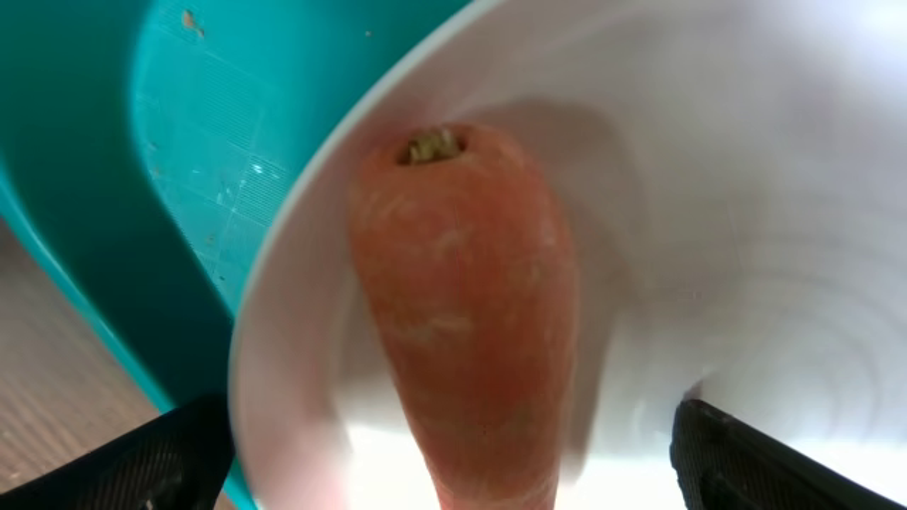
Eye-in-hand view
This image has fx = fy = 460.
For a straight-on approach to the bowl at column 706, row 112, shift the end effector 4.1 centimetres right and 6.1 centimetres up.
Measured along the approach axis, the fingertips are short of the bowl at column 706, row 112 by 0.5 centimetres.
